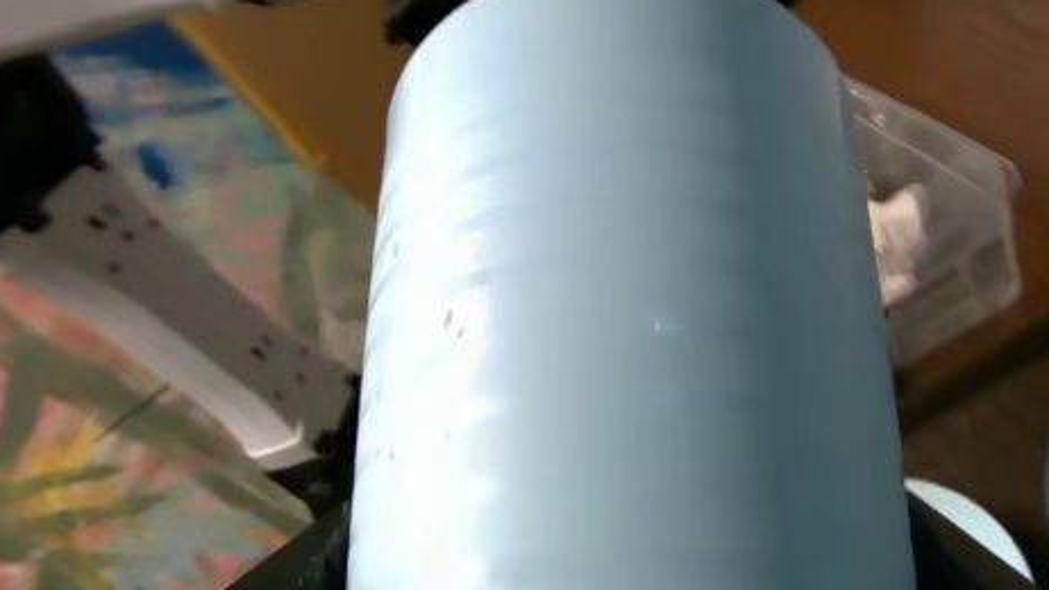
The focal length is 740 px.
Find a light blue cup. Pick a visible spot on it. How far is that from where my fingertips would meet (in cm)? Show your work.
Where the fingertips would meet: pixel (605, 557), depth ≈ 9.5 cm
Light blue cup: pixel (630, 541), depth ≈ 6.6 cm
Forward = object depth - fingertip depth = 6.6 - 9.5 = -2.9 cm
Right of the fingertips ≈ 0.2 cm
Down from the fingertips ≈ -1.2 cm
Straight-line distance = √(forward² + right² + down²) = √((-2.9)² + 0.2² + (-1.2)²) = 3.1 cm
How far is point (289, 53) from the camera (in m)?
0.864
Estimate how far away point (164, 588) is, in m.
1.248
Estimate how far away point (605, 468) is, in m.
0.068
